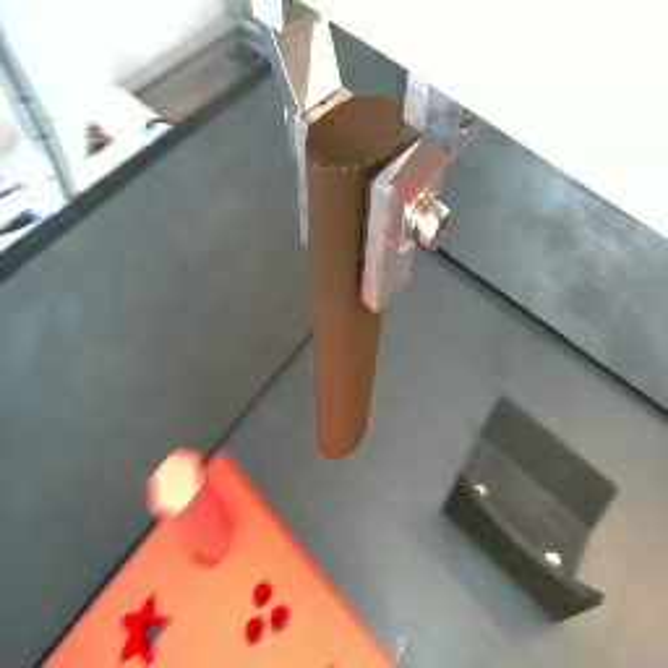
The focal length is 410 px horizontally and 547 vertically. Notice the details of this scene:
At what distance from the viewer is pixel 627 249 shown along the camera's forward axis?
1.465ft

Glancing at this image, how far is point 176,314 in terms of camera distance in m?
0.408

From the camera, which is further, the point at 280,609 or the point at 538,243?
the point at 538,243

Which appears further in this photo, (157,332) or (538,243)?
(538,243)

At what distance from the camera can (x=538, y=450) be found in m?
0.405

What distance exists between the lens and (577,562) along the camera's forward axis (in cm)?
37.4

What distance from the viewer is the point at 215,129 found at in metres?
0.426

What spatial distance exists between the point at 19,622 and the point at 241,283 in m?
0.297

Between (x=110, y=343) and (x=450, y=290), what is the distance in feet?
1.298

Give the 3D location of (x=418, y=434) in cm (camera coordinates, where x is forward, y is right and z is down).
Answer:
(44.3, 10.0, 7.9)

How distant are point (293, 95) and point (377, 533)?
1.130 feet

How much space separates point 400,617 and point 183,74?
898 mm

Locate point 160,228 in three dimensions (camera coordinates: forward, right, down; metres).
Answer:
(0.398, -0.162, -0.080)

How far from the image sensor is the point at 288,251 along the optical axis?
477 millimetres

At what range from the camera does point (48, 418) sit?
1.145ft

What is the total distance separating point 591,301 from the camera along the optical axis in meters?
0.468

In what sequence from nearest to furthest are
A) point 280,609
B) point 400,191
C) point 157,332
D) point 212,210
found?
point 400,191 < point 280,609 < point 157,332 < point 212,210

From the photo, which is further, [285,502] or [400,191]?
[285,502]

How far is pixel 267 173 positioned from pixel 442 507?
326 mm

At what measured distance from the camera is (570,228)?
0.475 meters

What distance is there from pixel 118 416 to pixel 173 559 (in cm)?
11.4

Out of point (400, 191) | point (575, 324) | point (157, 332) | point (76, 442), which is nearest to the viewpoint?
point (400, 191)

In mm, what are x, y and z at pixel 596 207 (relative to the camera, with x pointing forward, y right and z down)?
(460, 307, -111)
